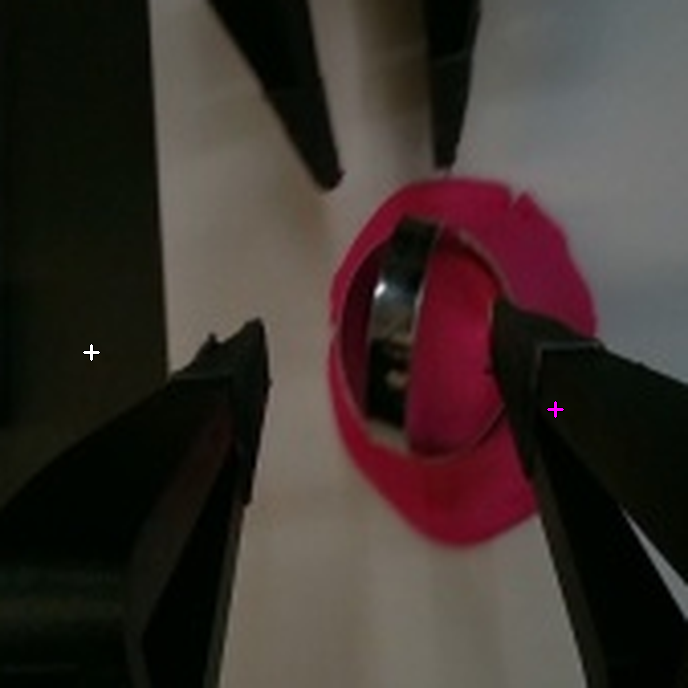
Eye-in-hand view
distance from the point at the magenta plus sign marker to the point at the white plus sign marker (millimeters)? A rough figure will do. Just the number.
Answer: 230
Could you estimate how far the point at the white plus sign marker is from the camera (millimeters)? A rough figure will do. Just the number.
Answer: 286
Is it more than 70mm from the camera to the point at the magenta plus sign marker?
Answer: Yes
